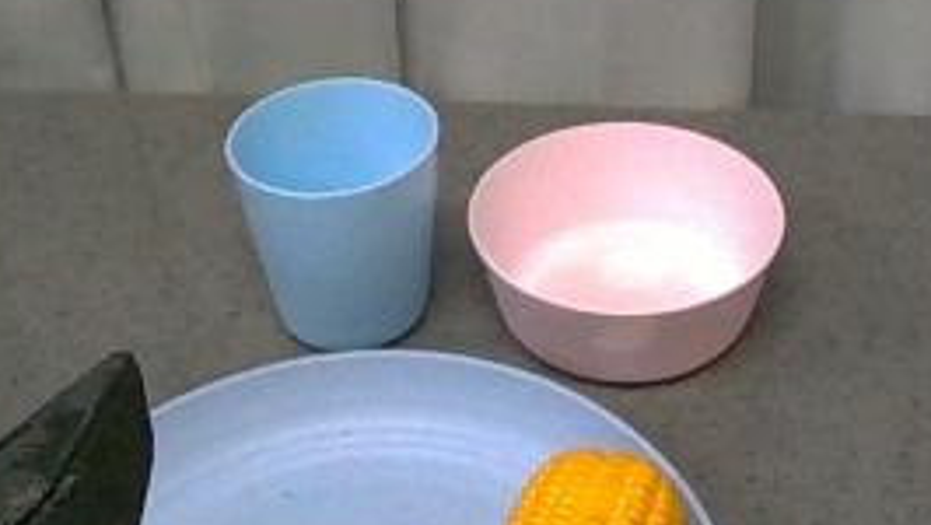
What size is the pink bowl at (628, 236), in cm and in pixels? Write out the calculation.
Real size: about 11.4 cm
Opposite edges: (481, 253), (775, 253)
Size in the image = 775 - 481 = 294 px
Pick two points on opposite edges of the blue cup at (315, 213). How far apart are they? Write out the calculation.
Real size: about 6.6 cm
Opposite edges: (246, 213), (432, 213)
Size in the image = 432 - 246 = 186 px
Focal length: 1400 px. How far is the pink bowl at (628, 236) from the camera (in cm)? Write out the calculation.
Depth = focal length * real size / size in the image = 1400 * 11.4 / 294 = 54.3 cm
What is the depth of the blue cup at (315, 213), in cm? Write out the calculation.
Depth = focal length * real size / size in the image = 1400 * 6.6 / 186 = 49.7 cm
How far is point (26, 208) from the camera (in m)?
0.613
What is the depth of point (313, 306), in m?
0.521
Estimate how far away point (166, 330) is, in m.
0.544
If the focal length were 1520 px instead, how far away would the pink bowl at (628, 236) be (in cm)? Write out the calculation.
Depth = focal length * real size / size in the image = 1520 * 11.4 / 294 = 58.9 cm
